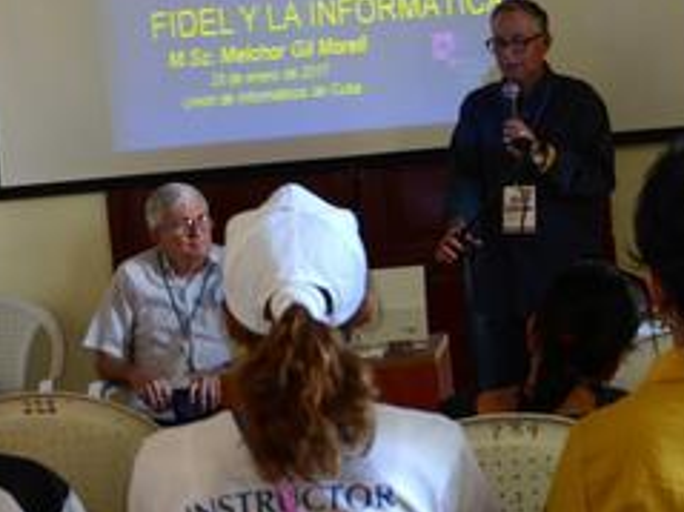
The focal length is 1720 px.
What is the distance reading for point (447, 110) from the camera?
18.9 ft

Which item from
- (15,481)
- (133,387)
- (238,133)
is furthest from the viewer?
(238,133)

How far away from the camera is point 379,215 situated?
5782 mm

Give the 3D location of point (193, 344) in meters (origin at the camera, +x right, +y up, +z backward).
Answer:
(-0.42, -0.25, -4.99)

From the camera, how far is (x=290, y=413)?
1.90 m

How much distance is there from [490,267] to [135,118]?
1.46 metres

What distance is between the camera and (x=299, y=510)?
6.32 ft

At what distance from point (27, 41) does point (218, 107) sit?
2.29 ft

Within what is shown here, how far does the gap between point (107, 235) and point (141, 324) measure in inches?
39.1

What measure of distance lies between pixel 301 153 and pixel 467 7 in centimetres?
74

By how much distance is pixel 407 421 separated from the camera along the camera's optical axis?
78.5 inches

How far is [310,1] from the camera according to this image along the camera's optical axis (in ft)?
19.1

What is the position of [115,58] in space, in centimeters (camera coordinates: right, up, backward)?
(-76, 67, -589)

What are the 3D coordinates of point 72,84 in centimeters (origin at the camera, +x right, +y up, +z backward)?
(-91, 58, -592)

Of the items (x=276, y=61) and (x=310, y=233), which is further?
(x=276, y=61)

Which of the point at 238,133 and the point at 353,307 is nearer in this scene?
the point at 353,307

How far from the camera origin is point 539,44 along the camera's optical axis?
499 centimetres

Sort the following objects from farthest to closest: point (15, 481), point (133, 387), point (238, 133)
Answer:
point (238, 133) > point (133, 387) > point (15, 481)

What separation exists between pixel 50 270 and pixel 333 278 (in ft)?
13.0

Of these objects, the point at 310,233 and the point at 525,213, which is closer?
the point at 310,233

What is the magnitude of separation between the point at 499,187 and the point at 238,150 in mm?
1123

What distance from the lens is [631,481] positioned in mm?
1825

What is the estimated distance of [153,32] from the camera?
5871mm
